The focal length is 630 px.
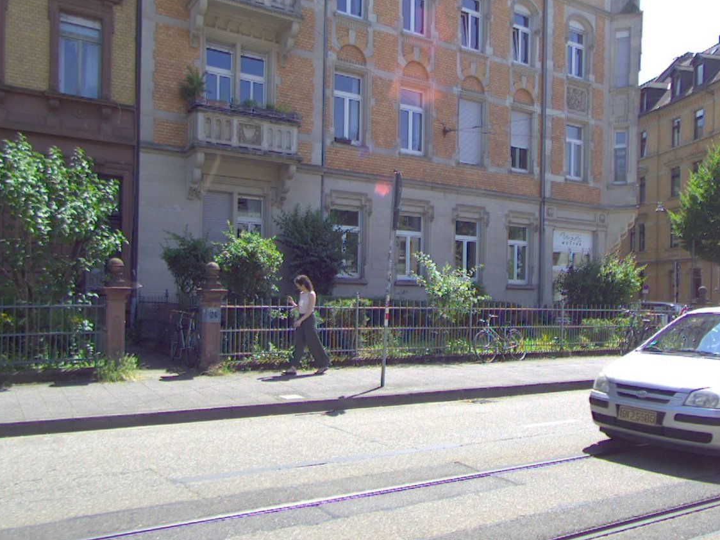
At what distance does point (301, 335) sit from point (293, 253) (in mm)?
6019

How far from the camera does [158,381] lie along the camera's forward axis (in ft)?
30.3

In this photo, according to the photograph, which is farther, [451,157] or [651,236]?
[651,236]

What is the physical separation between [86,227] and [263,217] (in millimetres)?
7759

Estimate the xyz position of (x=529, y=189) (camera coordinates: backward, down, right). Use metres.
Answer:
(-23.88, -2.89, 6.36)

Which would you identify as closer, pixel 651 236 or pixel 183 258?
pixel 183 258

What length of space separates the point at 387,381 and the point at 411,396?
0.51m

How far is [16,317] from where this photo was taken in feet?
36.5

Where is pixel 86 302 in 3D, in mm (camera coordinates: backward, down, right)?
(-11975, 597, -5253)

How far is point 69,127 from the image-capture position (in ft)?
50.5

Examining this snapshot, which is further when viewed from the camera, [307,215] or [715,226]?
[715,226]

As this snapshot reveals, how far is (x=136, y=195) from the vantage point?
16.2 meters

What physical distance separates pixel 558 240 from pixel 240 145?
542 inches

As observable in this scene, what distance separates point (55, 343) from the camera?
11.1m

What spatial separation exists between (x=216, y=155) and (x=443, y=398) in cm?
1044

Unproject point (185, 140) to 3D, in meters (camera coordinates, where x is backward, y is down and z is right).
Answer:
(-16.27, -3.20, -4.49)

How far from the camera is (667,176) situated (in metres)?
47.6

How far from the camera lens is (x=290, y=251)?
695 inches

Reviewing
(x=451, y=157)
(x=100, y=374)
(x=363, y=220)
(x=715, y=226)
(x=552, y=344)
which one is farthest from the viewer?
(x=715, y=226)

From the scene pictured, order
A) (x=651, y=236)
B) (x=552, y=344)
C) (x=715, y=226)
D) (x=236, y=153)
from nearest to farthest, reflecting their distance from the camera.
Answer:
1. (x=552, y=344)
2. (x=236, y=153)
3. (x=715, y=226)
4. (x=651, y=236)

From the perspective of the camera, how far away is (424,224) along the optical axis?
21.3 m

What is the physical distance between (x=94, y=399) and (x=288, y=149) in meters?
10.6

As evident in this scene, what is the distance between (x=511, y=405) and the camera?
29.3 ft
